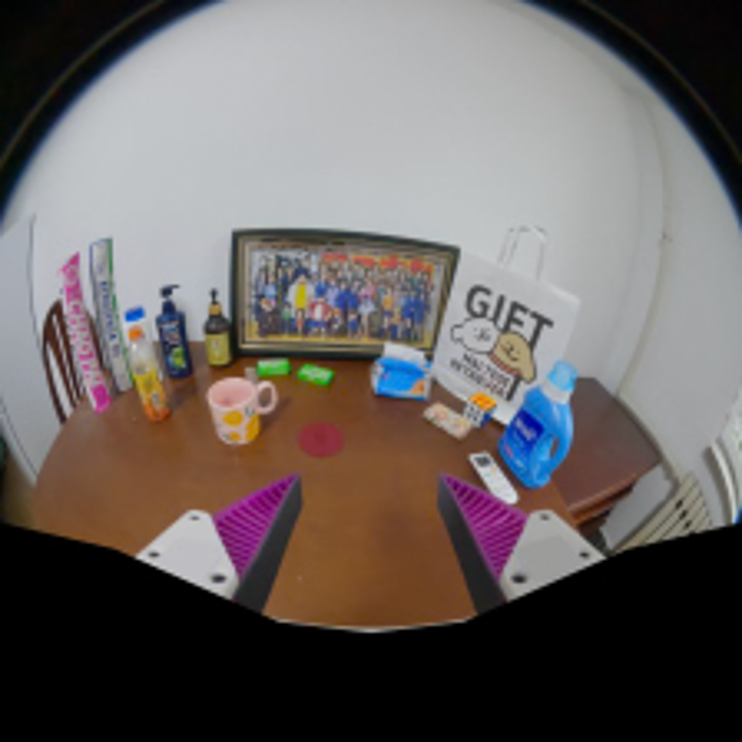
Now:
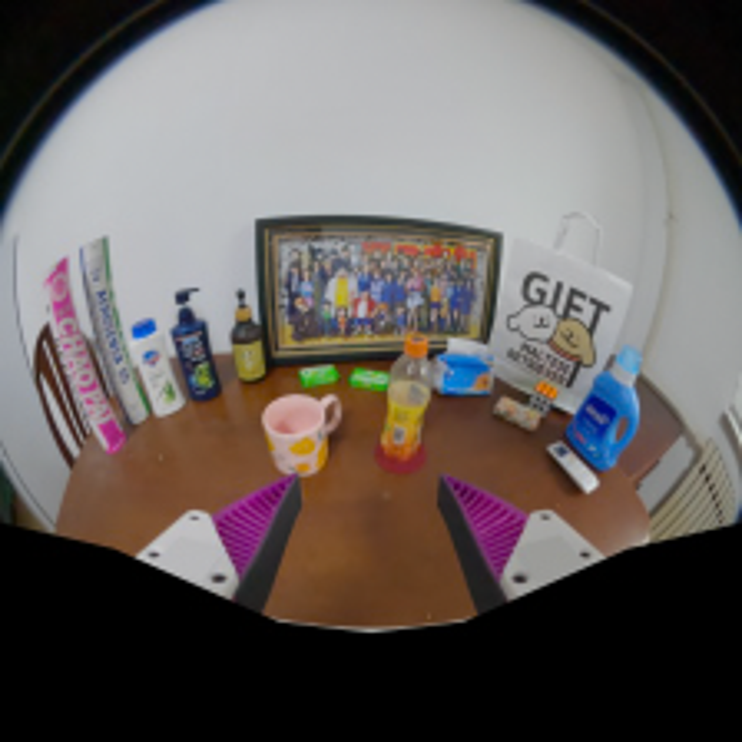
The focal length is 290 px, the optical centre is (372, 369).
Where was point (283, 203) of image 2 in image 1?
[258, 215]
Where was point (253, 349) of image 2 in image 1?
[220, 339]
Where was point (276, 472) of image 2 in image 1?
[218, 439]
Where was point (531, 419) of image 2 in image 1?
[460, 426]
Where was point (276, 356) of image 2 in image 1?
[242, 347]
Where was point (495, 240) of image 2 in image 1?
[452, 253]
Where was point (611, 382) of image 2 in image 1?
[540, 398]
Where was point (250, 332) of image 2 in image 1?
[219, 325]
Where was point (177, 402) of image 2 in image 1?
[156, 377]
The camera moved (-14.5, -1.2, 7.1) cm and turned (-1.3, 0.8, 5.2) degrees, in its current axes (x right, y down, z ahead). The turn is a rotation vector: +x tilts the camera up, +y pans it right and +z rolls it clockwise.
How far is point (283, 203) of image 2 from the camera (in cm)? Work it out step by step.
In image 1: (258, 215)
Lens distortion: too large to triangulate
Depth ≈ 57.4 cm
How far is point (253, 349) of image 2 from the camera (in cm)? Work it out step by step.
In image 1: (220, 339)
Lens distortion: too large to triangulate
Depth ≈ 57.7 cm
